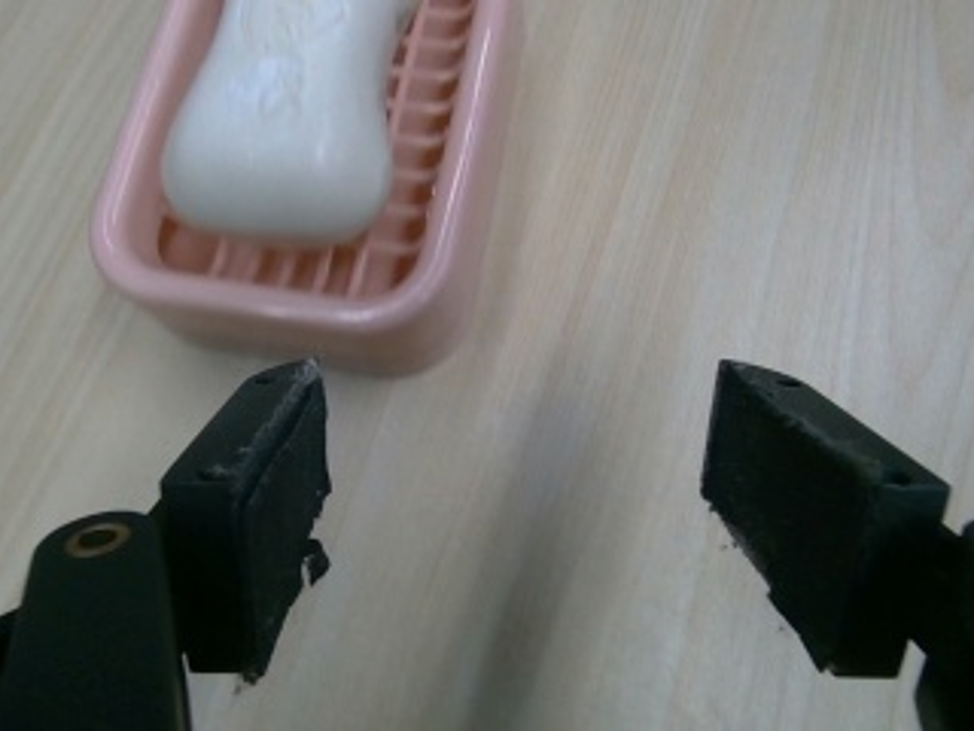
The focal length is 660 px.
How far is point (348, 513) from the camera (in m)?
0.160
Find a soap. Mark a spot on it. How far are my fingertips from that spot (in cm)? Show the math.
Where the fingertips would meet: pixel (516, 409), depth ≈ 11.4 cm
Soap: pixel (278, 144), depth ≈ 13.2 cm
Forward = object depth − fingertip depth = 13.2 − 11.4 = 1.8 cm
Right of the fingertips ≈ -4.6 cm
Down from the fingertips ≈ -5.2 cm
Distance = √(forward² + right² + down²) = √(1.8² + (-4.6)² + (-5.2)²) = 7.2 cm
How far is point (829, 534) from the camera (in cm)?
7.3
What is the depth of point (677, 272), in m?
0.170
